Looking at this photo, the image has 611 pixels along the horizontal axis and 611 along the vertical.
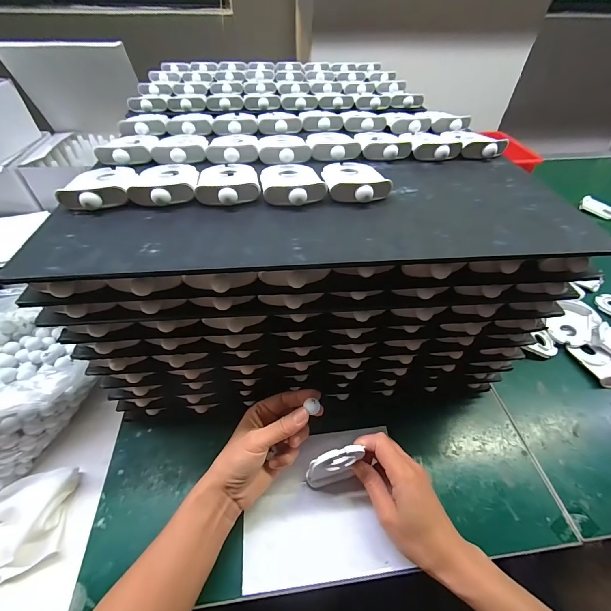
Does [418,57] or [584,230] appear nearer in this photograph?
[584,230]

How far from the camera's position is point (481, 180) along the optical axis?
34.0 cm

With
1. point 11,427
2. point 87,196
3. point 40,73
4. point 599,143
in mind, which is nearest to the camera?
point 87,196

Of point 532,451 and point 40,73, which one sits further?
point 40,73

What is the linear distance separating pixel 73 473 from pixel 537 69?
5.465 feet

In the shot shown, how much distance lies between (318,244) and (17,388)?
345 millimetres

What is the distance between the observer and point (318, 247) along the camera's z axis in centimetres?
25.1

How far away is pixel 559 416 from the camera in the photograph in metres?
0.412

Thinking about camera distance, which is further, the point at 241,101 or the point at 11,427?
the point at 241,101

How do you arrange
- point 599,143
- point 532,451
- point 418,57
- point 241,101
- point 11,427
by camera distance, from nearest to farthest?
point 11,427 < point 532,451 < point 241,101 < point 599,143 < point 418,57

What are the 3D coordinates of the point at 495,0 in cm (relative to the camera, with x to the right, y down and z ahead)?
(59.6, -95.8, 98.5)

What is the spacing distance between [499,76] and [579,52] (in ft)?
0.724

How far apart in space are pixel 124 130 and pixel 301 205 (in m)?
0.278

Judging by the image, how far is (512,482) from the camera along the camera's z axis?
35.5 centimetres

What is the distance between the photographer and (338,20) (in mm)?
1114

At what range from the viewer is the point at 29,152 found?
66.6cm

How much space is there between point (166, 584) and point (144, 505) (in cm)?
9.8

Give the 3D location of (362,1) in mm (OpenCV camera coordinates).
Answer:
(194, -1040, 1073)

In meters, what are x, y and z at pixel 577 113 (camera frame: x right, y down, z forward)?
(0.932, -0.656, 1.075)

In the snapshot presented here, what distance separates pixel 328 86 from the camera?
555mm

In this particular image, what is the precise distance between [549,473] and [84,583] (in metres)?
0.493

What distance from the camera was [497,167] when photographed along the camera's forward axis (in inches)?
14.42

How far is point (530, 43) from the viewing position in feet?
3.374
